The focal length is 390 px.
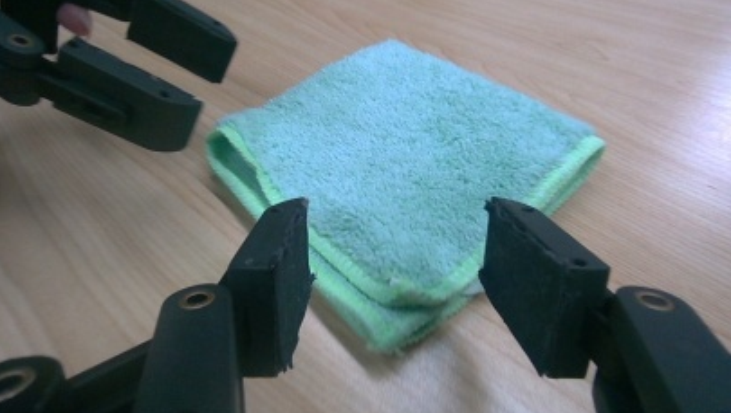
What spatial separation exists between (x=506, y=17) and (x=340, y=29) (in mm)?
117

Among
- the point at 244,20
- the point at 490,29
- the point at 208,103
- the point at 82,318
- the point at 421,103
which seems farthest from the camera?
the point at 244,20

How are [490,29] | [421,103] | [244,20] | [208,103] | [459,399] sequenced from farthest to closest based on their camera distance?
1. [244,20]
2. [490,29]
3. [208,103]
4. [421,103]
5. [459,399]

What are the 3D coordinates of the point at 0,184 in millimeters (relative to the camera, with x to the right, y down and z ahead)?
(-175, -10, 187)

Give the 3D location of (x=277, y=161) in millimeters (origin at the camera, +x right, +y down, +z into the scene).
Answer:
(-36, -18, 159)

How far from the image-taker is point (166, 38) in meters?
0.158

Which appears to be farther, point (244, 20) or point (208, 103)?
point (244, 20)

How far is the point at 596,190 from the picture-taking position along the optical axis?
168 mm

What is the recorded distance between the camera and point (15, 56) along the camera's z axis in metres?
0.105

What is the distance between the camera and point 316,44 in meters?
0.262

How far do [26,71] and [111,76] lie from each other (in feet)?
0.067

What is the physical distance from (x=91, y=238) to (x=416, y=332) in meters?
0.140

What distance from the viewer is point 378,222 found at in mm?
140

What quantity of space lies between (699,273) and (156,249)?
0.206 metres

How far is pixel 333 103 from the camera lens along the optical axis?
0.184 m

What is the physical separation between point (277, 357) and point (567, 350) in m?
0.050

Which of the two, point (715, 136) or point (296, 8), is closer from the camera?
point (715, 136)

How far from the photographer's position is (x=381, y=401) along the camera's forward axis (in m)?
0.118

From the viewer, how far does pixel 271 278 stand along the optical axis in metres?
0.060

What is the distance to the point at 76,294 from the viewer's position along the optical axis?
0.146 m

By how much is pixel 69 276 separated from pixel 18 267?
0.023m

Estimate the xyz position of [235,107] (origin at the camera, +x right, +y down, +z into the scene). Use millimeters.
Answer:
(-73, -56, 219)

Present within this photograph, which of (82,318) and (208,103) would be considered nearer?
(82,318)
